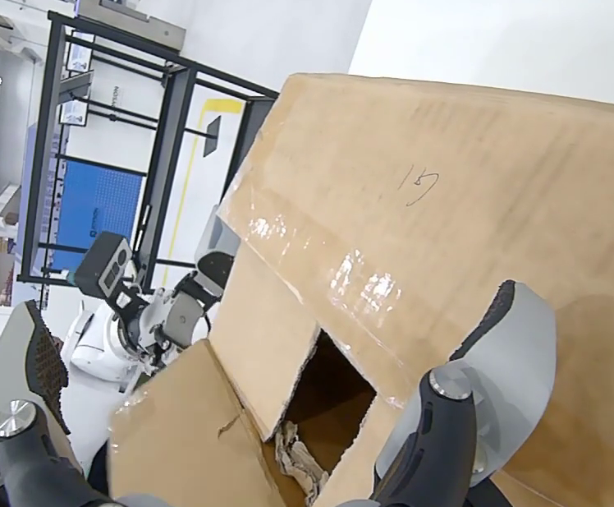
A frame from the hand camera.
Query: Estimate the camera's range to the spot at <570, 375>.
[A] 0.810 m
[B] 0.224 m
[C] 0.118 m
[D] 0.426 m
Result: [C]
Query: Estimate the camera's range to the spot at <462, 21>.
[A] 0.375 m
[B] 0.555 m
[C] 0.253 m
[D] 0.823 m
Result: [A]
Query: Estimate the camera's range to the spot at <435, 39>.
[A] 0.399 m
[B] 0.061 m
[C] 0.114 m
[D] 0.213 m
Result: [A]
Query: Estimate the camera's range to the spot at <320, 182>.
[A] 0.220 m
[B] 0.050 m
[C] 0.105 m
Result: [A]
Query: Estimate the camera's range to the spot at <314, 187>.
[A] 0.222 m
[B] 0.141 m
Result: [A]
